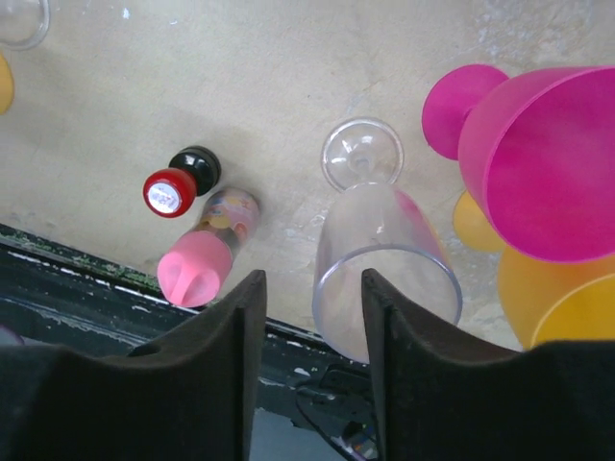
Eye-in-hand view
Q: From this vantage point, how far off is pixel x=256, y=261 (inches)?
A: 14.7 in
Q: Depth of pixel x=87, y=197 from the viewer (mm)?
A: 355 mm
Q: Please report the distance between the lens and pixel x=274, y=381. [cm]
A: 43.6 cm
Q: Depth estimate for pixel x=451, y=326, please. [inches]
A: 3.6 in
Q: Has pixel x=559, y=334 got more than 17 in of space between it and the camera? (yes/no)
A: no
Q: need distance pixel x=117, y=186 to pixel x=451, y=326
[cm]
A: 34.3 cm
